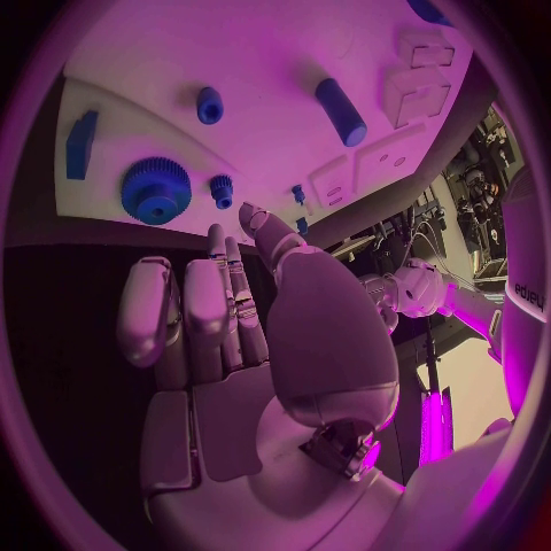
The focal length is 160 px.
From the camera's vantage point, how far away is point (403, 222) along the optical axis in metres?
0.637

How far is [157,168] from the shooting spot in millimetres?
81

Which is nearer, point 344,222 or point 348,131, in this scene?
point 348,131

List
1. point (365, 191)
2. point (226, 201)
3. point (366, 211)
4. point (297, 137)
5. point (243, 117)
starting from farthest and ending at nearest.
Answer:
point (366, 211) > point (365, 191) > point (226, 201) > point (297, 137) > point (243, 117)

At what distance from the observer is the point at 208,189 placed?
137 millimetres

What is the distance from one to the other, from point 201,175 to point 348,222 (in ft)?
1.385

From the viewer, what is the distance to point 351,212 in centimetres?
35.5

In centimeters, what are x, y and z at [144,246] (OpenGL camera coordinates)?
(-17.9, 3.3, -17.3)

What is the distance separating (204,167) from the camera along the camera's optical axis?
11.1 centimetres

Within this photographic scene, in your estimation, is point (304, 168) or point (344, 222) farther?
point (344, 222)

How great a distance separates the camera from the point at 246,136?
9.6 centimetres

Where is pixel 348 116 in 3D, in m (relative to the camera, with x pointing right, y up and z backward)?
(0.041, 0.068, -0.060)

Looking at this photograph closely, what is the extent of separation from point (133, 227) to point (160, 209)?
72 mm

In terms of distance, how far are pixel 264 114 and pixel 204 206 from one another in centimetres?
10.3

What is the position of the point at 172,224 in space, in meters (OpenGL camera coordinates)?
(-0.115, 0.048, -0.156)

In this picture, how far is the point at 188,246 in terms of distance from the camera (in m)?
0.225

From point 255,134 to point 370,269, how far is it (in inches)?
104.98

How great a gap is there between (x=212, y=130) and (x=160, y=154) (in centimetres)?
4.2

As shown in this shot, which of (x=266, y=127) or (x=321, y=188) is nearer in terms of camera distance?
(x=266, y=127)

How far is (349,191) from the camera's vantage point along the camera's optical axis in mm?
228

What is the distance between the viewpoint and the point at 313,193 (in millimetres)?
214

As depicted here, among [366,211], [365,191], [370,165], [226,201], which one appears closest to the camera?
[226,201]

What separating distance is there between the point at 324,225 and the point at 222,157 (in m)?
0.327
